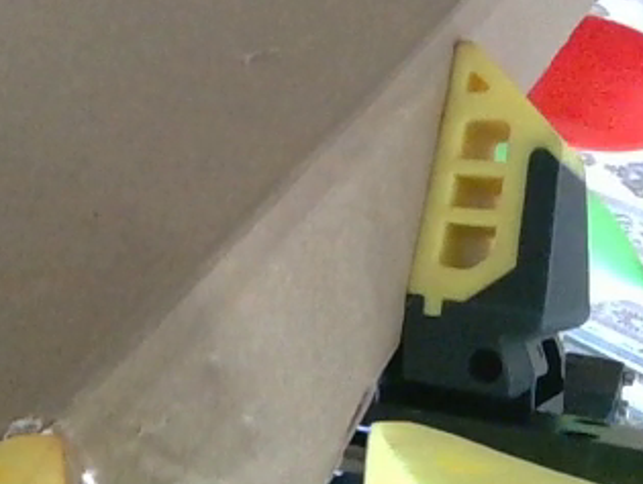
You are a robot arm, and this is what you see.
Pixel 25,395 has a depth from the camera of 9.0 centimeters.
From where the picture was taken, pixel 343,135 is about 13.5 centimeters away.
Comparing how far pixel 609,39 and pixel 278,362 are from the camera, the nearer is pixel 278,362.
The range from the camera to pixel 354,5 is 16.7 centimeters.
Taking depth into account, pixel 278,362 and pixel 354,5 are 8.4 centimeters apart.
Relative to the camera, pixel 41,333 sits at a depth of 9.6 centimeters.
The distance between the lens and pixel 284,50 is 14.7 centimeters.
